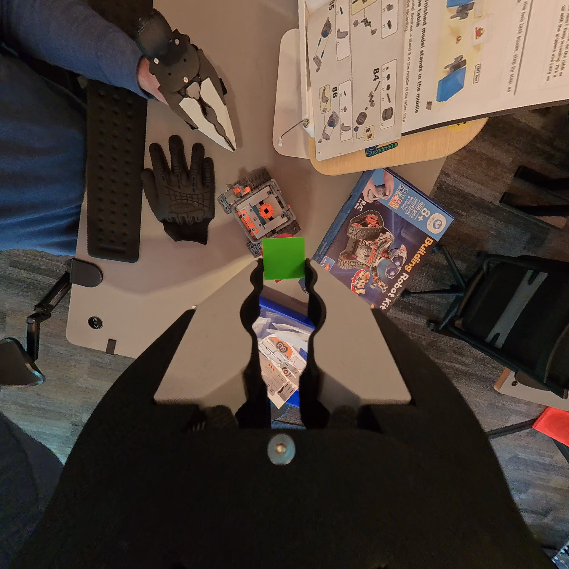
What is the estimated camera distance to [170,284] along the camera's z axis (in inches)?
23.44

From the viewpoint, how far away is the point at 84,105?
0.50 m

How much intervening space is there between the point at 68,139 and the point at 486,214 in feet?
7.35

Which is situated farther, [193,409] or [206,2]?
[206,2]

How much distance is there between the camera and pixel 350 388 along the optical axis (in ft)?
0.21

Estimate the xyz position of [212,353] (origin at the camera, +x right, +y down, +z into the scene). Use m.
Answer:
(-0.023, 0.022, 0.075)

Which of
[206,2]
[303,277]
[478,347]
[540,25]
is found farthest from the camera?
[478,347]

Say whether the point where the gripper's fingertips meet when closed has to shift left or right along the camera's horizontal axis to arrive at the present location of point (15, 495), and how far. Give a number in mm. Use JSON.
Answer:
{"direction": "left", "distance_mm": 187}

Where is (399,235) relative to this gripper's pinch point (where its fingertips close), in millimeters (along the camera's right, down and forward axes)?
(263, -97, 396)

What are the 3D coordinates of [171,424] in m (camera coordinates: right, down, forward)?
(-0.027, 0.033, 0.057)

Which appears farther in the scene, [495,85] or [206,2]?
[206,2]

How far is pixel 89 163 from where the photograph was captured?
0.49 m

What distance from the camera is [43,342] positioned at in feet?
5.57

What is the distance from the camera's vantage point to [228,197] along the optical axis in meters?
0.50

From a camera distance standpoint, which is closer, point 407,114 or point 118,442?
point 118,442

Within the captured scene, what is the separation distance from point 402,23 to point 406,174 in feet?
1.10

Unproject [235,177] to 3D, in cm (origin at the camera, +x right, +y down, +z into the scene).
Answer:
(-11.1, -24.4, 54.1)

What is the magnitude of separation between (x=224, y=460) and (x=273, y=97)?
0.63 m

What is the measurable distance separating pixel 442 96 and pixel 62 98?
0.64 metres

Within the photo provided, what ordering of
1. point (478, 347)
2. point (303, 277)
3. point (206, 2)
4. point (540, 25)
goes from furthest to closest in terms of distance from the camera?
1. point (478, 347)
2. point (206, 2)
3. point (540, 25)
4. point (303, 277)

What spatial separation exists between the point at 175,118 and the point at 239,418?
23.86 inches

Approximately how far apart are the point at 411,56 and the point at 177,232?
0.49 m

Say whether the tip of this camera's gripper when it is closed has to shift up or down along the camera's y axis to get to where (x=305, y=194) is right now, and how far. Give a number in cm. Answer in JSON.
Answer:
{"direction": "up", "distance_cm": 19.8}

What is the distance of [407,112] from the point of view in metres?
0.29

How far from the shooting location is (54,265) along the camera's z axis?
156.0cm

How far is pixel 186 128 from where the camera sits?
507 millimetres

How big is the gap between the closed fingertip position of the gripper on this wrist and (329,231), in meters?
0.46
